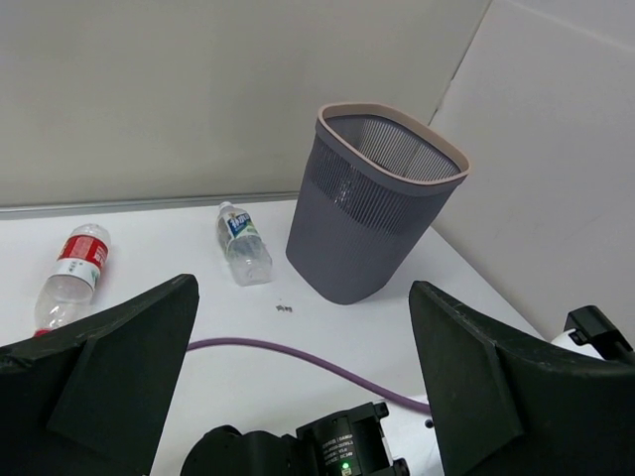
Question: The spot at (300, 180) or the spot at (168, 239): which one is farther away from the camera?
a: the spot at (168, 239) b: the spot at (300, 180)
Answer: b

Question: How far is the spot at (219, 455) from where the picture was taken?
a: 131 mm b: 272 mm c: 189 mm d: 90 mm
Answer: b

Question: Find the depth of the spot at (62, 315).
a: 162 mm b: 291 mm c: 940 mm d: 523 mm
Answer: d

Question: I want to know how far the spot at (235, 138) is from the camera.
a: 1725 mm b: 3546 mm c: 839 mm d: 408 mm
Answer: c

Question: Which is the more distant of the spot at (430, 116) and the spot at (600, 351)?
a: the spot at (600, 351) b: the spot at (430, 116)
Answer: b

